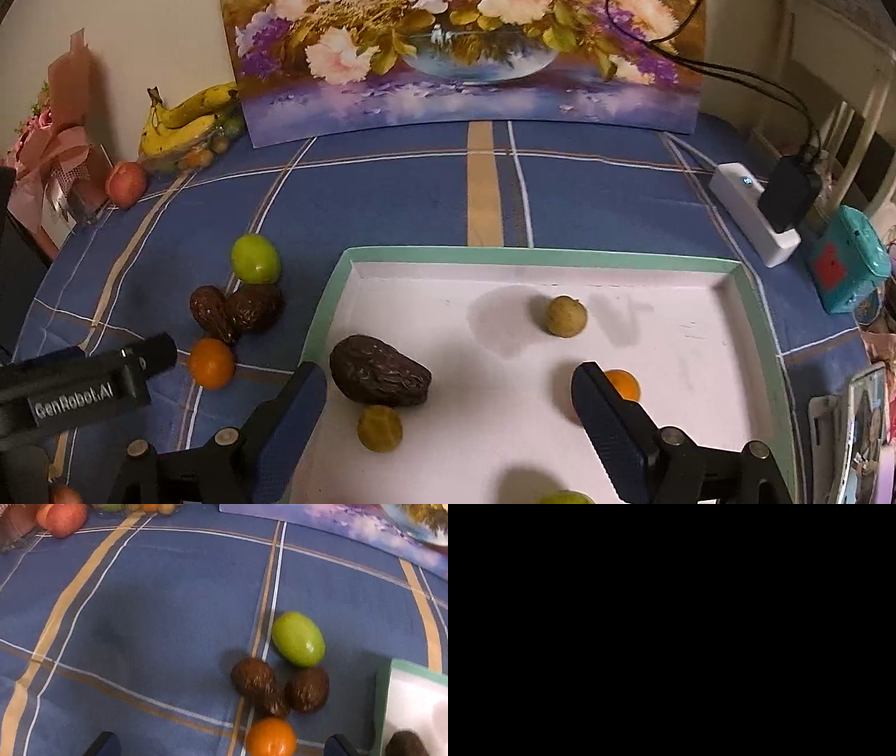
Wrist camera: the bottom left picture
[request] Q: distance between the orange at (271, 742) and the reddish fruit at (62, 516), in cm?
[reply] Around 42.2 centimeters, point to point.
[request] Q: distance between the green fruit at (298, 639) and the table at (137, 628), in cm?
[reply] Around 14.6 centimeters, point to point.
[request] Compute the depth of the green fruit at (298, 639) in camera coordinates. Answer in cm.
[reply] Depth: 18.3 centimeters.
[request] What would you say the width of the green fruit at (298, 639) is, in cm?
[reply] I'd say 5.0 centimeters.
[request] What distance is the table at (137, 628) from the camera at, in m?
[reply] It's about 0.223 meters away.
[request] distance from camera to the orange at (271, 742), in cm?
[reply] It's about 15.3 centimeters away.
